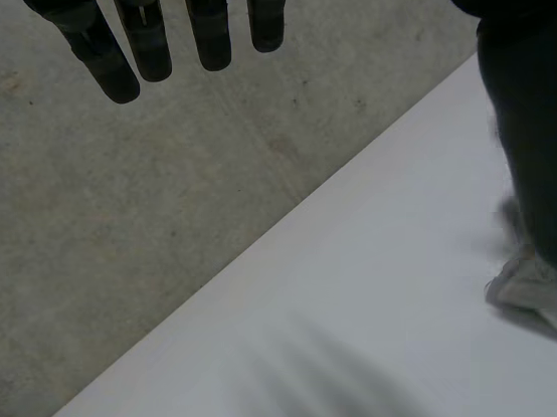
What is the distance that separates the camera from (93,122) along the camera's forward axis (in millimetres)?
582

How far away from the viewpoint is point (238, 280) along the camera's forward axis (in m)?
0.589

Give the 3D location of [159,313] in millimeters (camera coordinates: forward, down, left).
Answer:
(638, 169, 192)

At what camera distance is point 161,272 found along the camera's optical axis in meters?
0.636

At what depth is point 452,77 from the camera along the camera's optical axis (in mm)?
798

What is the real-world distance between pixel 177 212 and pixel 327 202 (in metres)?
0.243

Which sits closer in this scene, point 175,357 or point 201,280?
point 175,357

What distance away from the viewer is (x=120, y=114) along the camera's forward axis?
0.595m

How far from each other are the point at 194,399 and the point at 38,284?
0.320 m

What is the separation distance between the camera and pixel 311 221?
0.611 meters

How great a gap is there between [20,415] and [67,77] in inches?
19.59

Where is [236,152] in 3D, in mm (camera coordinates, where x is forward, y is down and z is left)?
(668, -96, 71)

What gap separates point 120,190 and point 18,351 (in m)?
0.271

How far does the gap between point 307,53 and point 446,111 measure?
0.264 m

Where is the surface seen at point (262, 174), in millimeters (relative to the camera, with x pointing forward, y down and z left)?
(688, -60, 27)

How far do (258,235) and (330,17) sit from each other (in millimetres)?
419

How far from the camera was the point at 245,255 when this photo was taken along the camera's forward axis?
65.7 cm

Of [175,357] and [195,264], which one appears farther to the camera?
[195,264]

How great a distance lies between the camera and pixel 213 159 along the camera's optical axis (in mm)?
654

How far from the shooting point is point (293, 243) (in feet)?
1.922
